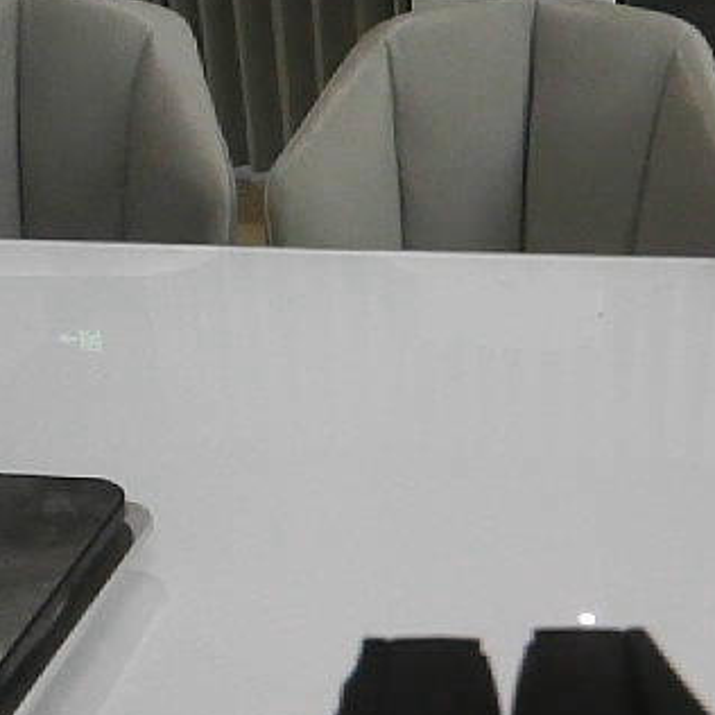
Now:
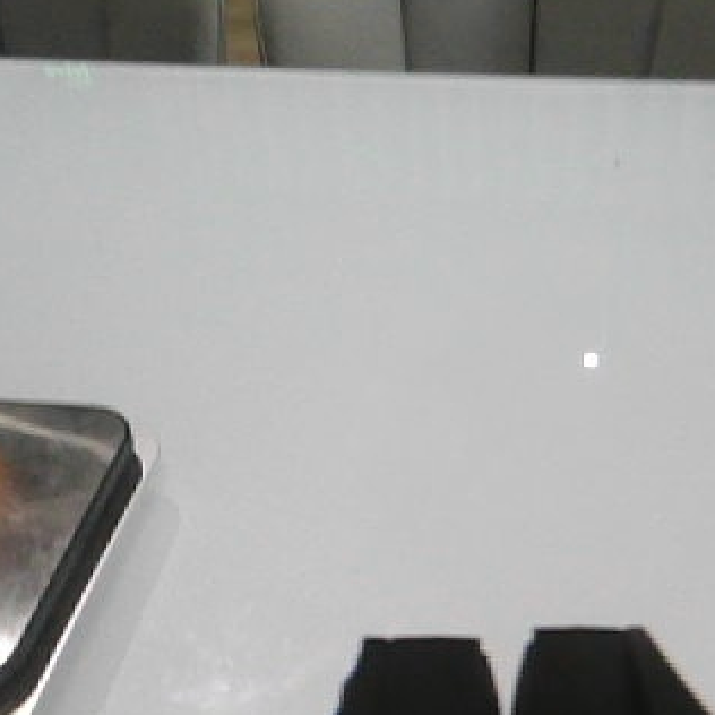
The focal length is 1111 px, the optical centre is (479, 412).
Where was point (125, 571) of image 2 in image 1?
[108, 636]
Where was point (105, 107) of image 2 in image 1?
[118, 272]
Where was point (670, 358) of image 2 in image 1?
[657, 465]
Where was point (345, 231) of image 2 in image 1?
[341, 365]
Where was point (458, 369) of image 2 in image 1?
[449, 472]
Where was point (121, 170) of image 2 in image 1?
[129, 319]
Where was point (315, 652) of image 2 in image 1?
[299, 708]
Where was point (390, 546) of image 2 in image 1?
[378, 617]
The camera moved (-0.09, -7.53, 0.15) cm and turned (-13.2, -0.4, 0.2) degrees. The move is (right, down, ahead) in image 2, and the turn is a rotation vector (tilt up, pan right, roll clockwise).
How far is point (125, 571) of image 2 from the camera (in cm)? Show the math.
Match in image 1: (108, 636)
Lens distortion: small
Without the rotation = (108, 636) rotated by (13.2, 0.4, -0.2) degrees = (124, 378)
Parallax in y = 378 - 571 = -193 px
Pixels from centre = 378 - 412 = -34 px
Depth = (focal length * move down - pixels from centre * move ahead) / parallax = (1111 * (-7.53) - (-34) * 0.15) / (-193) = (-8365.83 - (-5.1)) / (-193) = -8360.73 / (-193) = 43.3 cm
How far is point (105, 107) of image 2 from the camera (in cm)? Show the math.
Match in image 1: (118, 272)
Lens distortion: small
Without the rotation = (118, 272) rotated by (13.2, 0.4, -0.2) degrees = (105, 1)
Parallax in y = 1 - 107 = -106 px
Pixels from centre = 1 - 412 = -411 px
Depth = (focal length * move down - pixels from centre * move ahead) / parallax = (1111 * (-7.53) - (-411) * 0.15) / (-106) = (-8365.83 - (-61.65)) / (-106) = -8304.18 / (-106) = 78.3 cm
